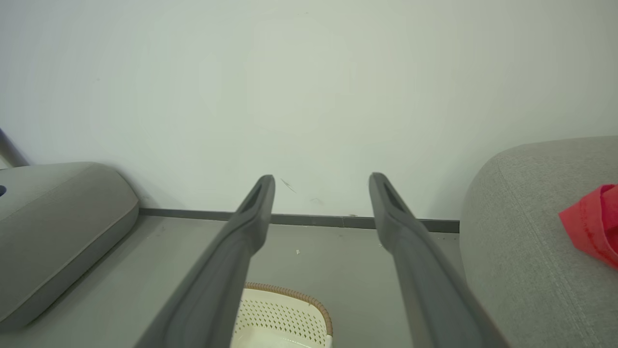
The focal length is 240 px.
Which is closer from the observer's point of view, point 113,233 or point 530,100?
point 530,100

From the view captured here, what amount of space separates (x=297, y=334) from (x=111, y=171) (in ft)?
3.144

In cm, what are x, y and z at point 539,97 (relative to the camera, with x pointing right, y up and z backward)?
(40.1, 13.0, -40.9)

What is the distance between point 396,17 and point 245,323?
0.688 meters

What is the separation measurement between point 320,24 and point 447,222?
559 mm

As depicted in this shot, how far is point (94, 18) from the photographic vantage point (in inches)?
23.06

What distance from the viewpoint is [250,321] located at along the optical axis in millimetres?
536

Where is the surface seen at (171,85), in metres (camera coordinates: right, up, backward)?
(-0.381, 0.237, -0.648)

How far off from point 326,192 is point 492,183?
411 mm

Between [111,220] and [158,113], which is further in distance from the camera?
[111,220]

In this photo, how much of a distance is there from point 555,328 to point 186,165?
0.909 meters

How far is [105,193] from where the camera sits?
2.918 ft

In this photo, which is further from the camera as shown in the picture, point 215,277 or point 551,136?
point 551,136

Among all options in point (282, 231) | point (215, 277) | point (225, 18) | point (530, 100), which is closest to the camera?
point (215, 277)

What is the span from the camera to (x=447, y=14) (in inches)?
15.16

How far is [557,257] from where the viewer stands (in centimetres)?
21.8

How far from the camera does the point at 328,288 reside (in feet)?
1.965

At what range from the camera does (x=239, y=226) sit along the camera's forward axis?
0.080 meters

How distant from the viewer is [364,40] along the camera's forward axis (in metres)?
0.445

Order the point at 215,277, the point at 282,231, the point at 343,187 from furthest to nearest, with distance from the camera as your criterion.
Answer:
the point at 282,231
the point at 343,187
the point at 215,277

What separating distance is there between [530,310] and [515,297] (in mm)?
25

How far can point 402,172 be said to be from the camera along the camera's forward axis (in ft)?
1.907

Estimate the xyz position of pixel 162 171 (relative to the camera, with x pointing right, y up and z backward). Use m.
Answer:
(-0.554, 0.000, -0.886)
